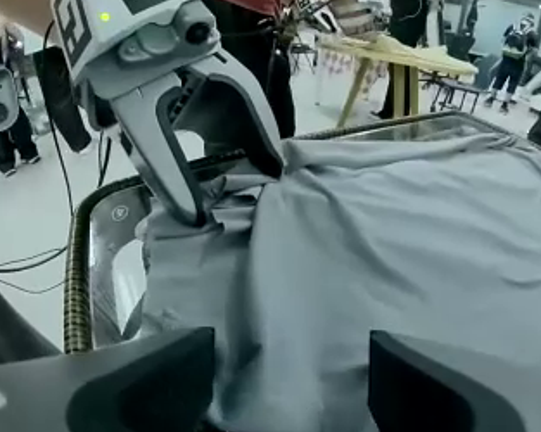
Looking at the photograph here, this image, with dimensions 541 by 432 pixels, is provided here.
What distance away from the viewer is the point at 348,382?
0.376ft

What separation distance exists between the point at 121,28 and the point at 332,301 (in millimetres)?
184

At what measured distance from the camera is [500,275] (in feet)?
0.43

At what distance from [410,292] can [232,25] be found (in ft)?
2.42

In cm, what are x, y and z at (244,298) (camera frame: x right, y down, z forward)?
(-1.4, 4.2, 13.2)

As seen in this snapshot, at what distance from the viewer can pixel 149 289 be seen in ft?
0.45

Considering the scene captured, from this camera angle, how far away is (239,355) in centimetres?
11.2

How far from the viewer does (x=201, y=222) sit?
6.36 inches

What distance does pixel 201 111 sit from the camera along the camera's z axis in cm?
20.1

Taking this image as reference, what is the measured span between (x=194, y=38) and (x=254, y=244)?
0.468ft

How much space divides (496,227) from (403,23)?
2.19m

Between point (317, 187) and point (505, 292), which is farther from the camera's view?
point (317, 187)

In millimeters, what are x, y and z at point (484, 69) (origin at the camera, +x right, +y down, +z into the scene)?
(2147, -1478, 1916)

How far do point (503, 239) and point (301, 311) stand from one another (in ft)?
0.54

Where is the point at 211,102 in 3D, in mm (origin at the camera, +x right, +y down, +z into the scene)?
(-48, -89, 196)

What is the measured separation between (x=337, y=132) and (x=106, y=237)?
0.27 metres

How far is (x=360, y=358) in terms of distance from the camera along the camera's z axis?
0.394ft

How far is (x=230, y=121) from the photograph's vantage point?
209mm

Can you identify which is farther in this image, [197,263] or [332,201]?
[332,201]

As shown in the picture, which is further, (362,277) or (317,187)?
(317,187)

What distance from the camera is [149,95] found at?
0.15 metres
